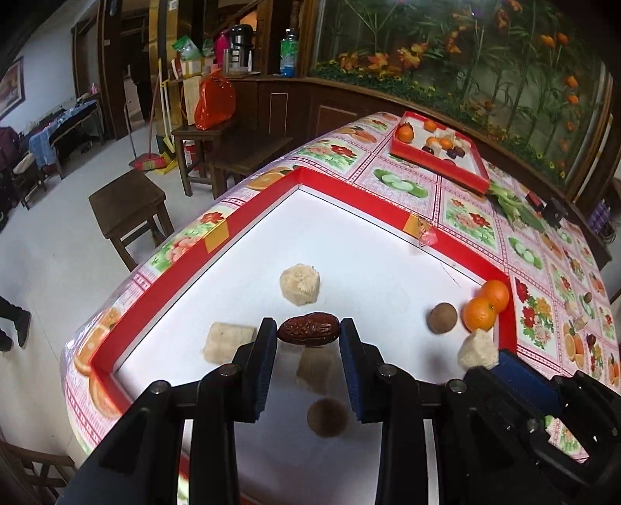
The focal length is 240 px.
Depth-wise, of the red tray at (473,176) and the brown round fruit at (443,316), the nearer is the brown round fruit.
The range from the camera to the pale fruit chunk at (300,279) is 150 millimeters.
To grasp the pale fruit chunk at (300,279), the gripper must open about 25 millimeters.
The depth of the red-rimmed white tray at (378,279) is 182 millimeters.
